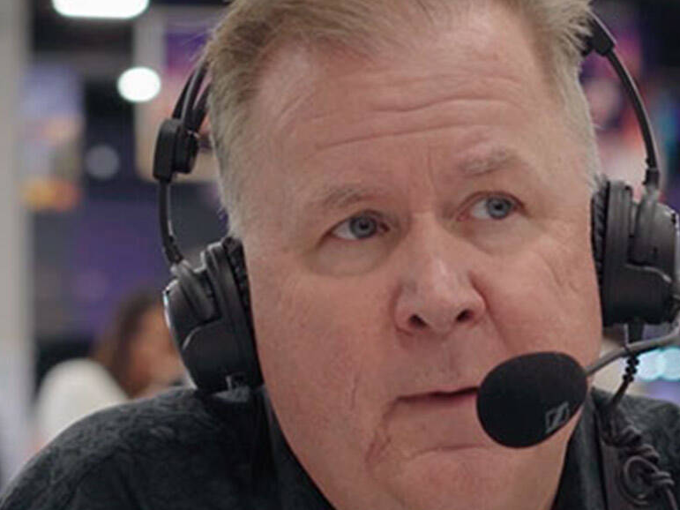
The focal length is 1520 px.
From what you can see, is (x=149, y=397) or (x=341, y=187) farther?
(x=149, y=397)

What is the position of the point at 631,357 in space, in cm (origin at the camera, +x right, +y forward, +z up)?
(22, 116, -8)

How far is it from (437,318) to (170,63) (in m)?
7.14

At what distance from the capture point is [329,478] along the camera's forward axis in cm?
104

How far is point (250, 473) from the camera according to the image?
3.80 ft

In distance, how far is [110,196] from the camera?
68.2 feet

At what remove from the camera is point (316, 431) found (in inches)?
40.5

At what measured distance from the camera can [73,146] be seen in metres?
10.7

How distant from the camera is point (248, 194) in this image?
1085mm

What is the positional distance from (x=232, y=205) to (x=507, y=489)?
29 cm

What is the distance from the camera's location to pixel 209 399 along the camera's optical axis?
1.22 metres

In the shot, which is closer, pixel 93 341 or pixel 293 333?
pixel 293 333

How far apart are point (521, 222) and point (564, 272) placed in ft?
0.15

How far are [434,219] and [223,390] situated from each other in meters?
0.29

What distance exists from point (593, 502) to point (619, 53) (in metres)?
0.39

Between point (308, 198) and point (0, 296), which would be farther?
point (0, 296)

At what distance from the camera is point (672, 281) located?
122cm

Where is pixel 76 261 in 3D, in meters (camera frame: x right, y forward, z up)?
(-3.58, 20.51, -0.09)

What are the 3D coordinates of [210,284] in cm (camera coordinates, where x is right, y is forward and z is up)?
(-10, 120, -2)

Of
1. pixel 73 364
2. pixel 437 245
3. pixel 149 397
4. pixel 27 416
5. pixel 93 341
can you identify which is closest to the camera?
pixel 437 245

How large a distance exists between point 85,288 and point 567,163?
19.8 metres

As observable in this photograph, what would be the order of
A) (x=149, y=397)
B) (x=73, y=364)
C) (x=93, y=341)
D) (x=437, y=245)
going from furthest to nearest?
(x=93, y=341) > (x=73, y=364) > (x=149, y=397) > (x=437, y=245)

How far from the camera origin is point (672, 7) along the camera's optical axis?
14082mm
